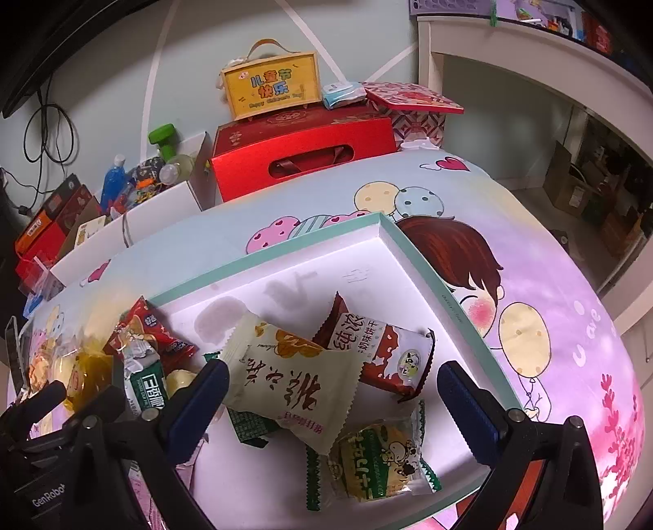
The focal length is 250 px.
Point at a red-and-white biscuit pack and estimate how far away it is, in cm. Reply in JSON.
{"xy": [398, 354], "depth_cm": 14.8}
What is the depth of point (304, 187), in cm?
31.9
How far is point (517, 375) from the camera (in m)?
0.143
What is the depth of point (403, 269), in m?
0.219
